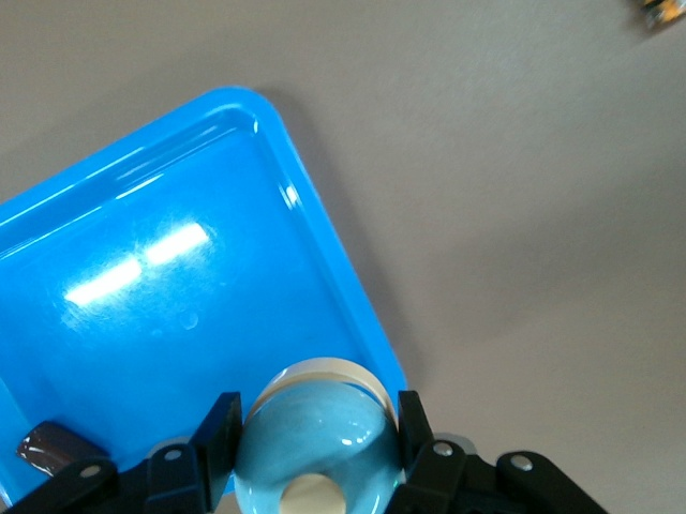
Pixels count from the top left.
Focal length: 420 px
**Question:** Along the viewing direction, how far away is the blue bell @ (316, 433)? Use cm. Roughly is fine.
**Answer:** Estimated at 13 cm.

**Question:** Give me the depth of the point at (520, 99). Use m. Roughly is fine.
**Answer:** About 0.29 m from the camera.

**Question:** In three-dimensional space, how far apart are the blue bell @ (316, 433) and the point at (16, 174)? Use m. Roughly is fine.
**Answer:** Close to 0.33 m.

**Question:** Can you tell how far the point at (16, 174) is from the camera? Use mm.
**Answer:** Looks like 318 mm.

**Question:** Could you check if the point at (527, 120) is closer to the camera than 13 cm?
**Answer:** no

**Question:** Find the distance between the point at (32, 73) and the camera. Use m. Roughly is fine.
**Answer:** It's roughly 0.31 m from the lens.

